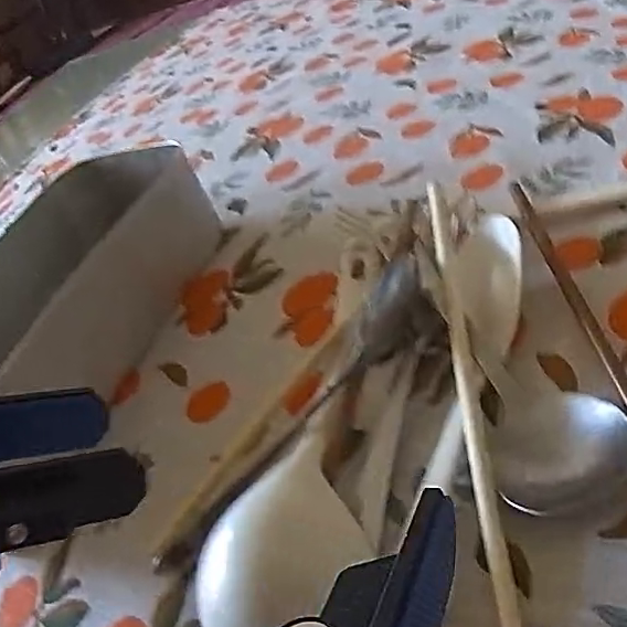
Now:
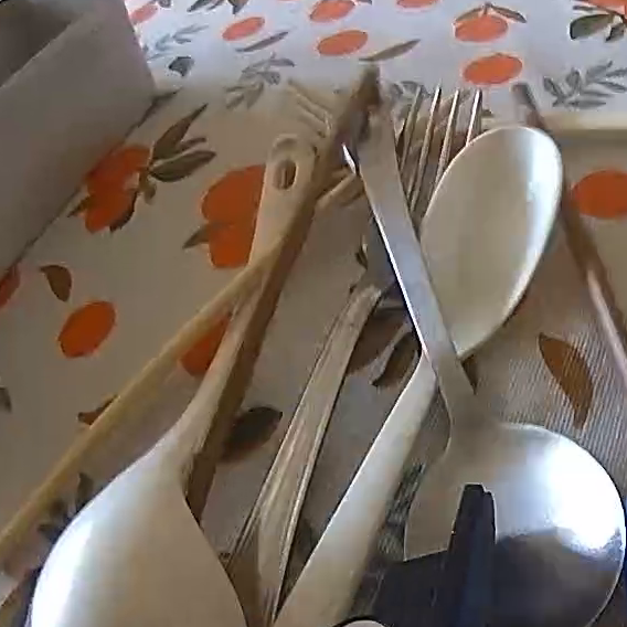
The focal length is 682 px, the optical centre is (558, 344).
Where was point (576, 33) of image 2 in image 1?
[542, 138]
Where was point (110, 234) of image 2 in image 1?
[212, 336]
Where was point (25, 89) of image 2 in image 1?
[129, 233]
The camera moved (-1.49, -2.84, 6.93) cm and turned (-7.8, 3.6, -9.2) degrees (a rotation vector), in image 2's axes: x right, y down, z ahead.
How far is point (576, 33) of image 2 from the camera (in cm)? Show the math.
Same point in image 1: (542, 138)
Lens distortion: too large to triangulate
Depth ~ 24.7 cm
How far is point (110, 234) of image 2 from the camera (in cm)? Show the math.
Same point in image 1: (212, 336)
Lens distortion: too large to triangulate
Depth ~ 18.6 cm
